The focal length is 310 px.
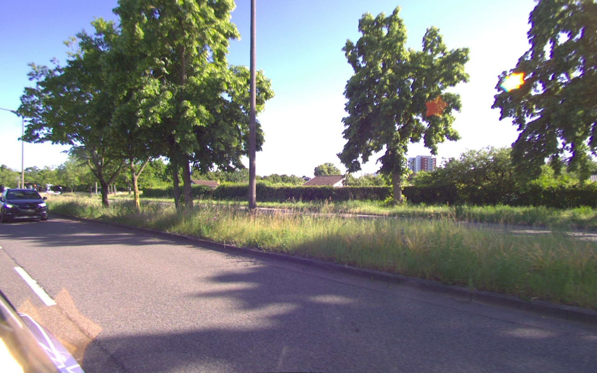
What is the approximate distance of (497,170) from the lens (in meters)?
25.7

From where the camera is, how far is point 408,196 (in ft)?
92.6

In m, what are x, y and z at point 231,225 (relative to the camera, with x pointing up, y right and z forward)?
(-1.14, -1.84, 9.15)

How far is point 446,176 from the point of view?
26954 millimetres

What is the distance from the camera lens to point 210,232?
8864 mm

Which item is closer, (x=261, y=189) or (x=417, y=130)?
(x=417, y=130)

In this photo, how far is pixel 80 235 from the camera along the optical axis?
36.5 feet

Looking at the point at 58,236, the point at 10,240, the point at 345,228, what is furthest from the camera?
the point at 58,236

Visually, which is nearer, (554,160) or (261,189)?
(554,160)

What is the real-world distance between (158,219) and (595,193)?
87.0 ft

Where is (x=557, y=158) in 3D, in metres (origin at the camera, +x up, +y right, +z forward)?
(1.44, 14.71, 17.28)

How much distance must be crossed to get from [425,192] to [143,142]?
2329cm

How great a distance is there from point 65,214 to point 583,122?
27.2 m

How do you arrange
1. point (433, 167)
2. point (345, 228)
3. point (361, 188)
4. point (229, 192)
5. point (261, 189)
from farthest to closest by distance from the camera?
point (229, 192)
point (261, 189)
point (361, 188)
point (433, 167)
point (345, 228)

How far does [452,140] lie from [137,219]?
21.7 meters

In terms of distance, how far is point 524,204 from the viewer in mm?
22486

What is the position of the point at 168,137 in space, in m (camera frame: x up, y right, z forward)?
(1.99, -5.37, 13.34)

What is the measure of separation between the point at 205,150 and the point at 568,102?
16.9 meters

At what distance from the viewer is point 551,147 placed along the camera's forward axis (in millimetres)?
15106

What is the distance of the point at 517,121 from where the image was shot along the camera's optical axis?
1877cm

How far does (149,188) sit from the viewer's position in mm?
62781

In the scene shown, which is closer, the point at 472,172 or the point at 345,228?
the point at 345,228

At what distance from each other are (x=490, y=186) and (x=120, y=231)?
30.8m
